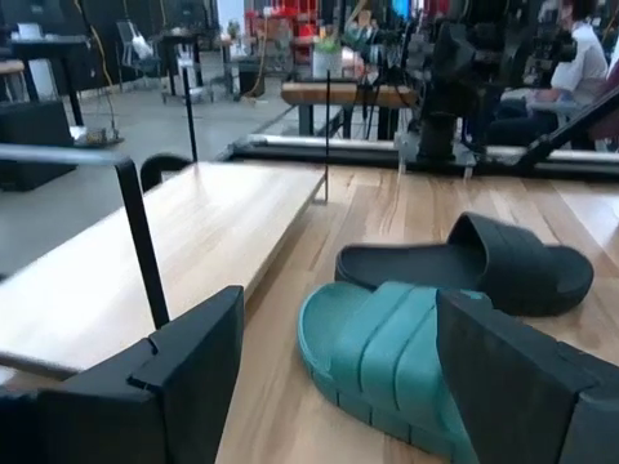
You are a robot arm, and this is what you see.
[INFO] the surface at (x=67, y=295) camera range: 324 millimetres
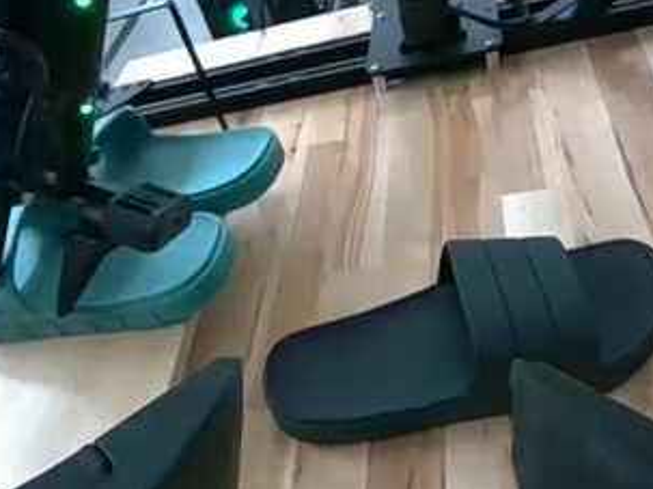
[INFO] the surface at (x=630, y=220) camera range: 470 millimetres
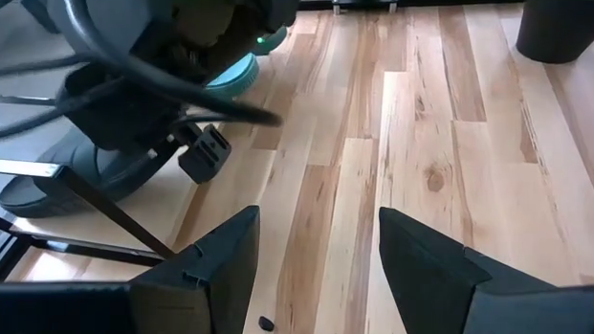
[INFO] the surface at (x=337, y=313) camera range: 290 millimetres
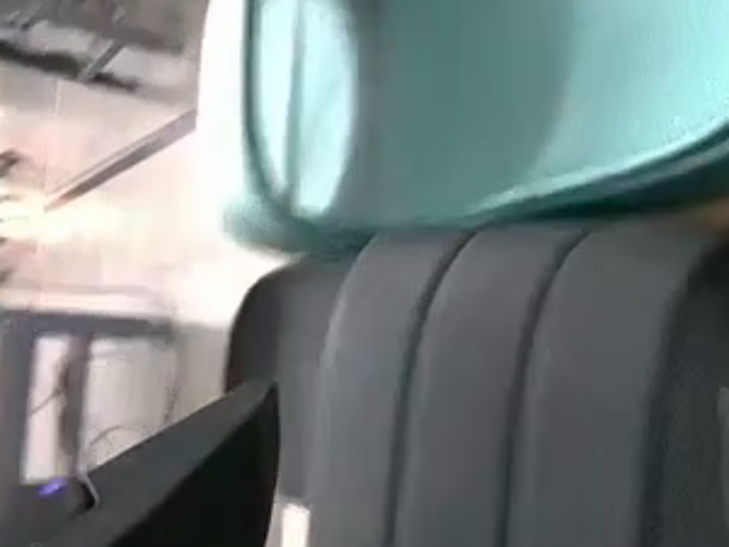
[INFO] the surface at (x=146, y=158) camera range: 3562 millimetres
